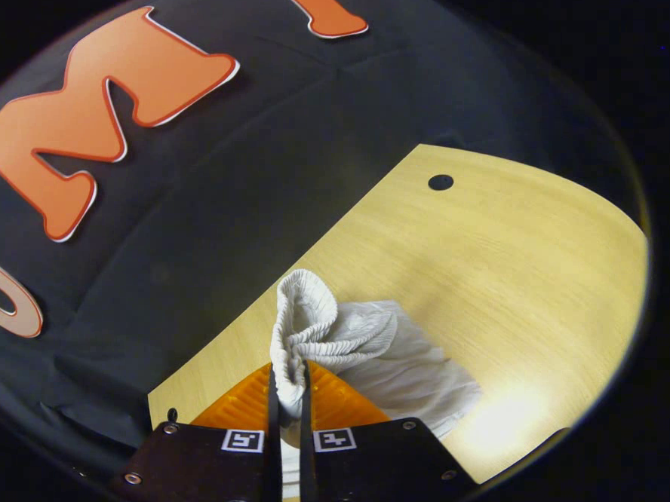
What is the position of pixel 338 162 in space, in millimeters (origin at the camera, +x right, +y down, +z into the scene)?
(14, -204, 465)

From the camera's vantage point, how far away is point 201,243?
373 mm

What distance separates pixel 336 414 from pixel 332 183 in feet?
1.566

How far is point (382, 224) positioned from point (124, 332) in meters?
0.648

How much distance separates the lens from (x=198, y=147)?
11.13 inches

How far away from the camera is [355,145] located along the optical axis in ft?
1.533

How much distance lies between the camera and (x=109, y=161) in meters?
0.202

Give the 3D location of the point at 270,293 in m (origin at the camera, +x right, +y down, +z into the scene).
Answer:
(-0.152, 0.116, 0.553)

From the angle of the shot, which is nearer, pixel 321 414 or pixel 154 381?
pixel 321 414

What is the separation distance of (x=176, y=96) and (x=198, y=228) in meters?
0.253

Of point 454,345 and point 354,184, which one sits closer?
point 454,345

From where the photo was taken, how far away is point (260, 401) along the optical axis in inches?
3.24

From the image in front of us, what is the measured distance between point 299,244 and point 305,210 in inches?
3.75

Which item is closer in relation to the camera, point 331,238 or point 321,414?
point 321,414

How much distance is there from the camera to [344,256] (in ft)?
1.760

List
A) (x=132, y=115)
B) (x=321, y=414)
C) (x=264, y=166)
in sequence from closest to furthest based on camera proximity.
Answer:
(x=321, y=414) < (x=132, y=115) < (x=264, y=166)

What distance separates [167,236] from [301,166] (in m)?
0.276

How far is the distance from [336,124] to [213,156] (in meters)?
0.240

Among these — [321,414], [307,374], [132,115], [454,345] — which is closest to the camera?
[321,414]

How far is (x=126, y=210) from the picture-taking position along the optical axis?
10.07 inches

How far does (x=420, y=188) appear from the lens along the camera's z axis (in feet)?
1.860

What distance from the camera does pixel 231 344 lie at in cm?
49.5

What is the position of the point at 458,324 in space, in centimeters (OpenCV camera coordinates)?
(19.8, 12.3, 32.6)
